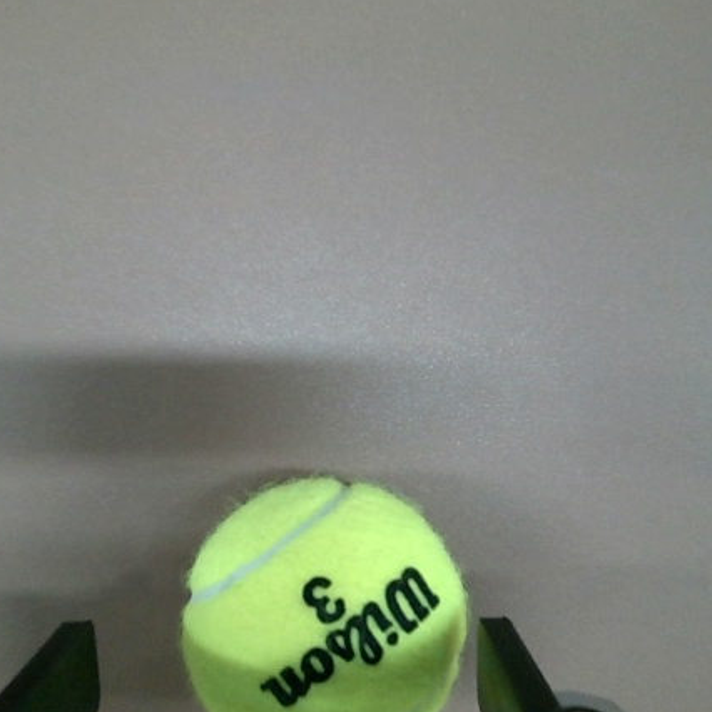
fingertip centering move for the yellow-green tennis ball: right 0.009 meters, up 0.012 meters
